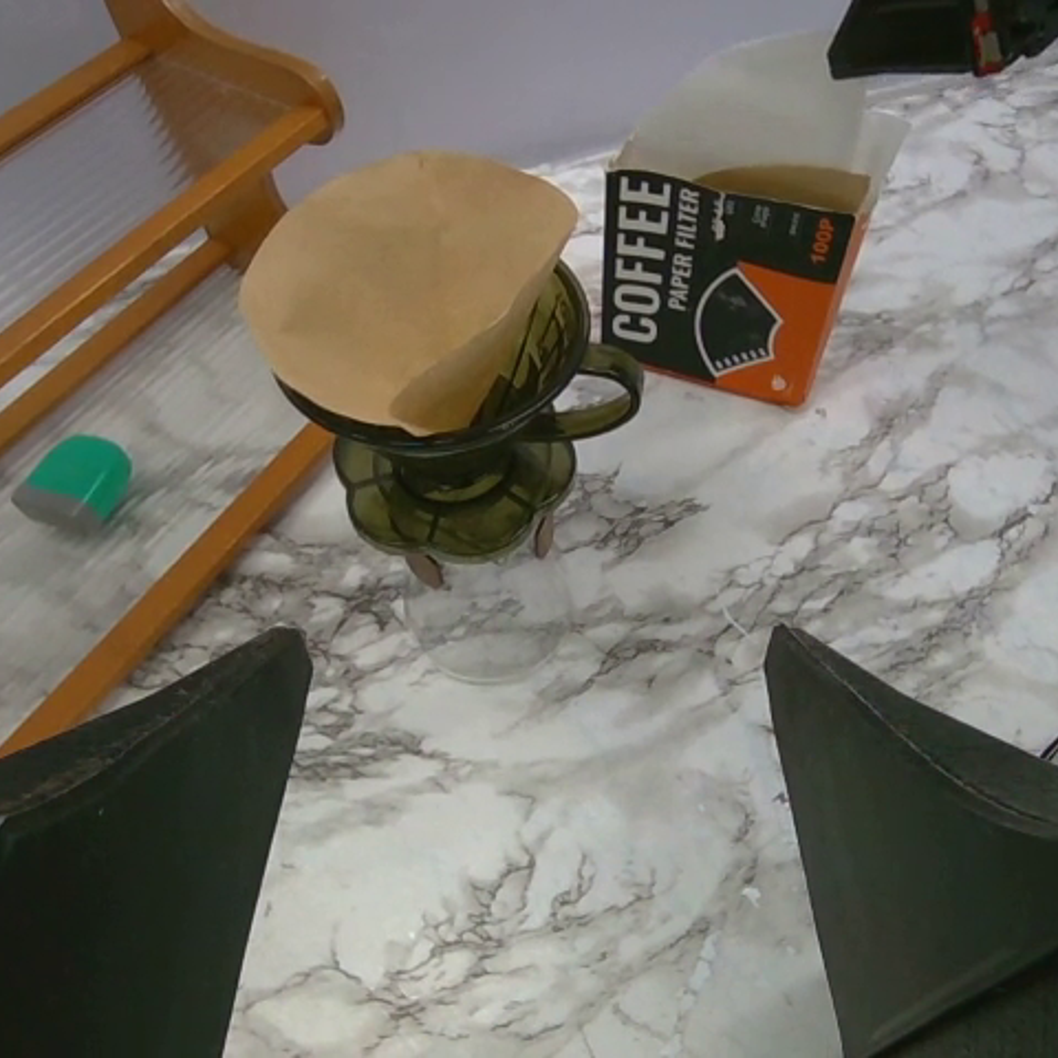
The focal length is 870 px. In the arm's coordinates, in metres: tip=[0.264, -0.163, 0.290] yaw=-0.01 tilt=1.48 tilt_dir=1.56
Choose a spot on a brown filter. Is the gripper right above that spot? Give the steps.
Brown filter: at (389, 292)
Going straight down, the gripper lands at: (558, 941)
Error right in the picture ≈ -0.052 m
Error up in the picture ≈ 0.152 m
Picture right, in the arm's axes = (cos(yaw), sin(yaw)) = (cos(-0.01), sin(-0.01)) = (1.000, -0.010)
Picture up, in the arm's axes = (-sin(yaw), cos(yaw)) = (0.010, 1.000)
Move = error right × picture right + error up × picture up = -0.052 × (1.000, -0.010) + 0.152 × (0.010, 1.000) = (-0.050, 0.153) m
Goal = tip + move = (0.264, -0.163) + (-0.050, 0.153) = (0.214, -0.010) m
Length of the move = √((-0.050)² + 0.153²) = 0.161 m
Lined up (within 0.02 m)? 0.161 ≥ 0.02, so no
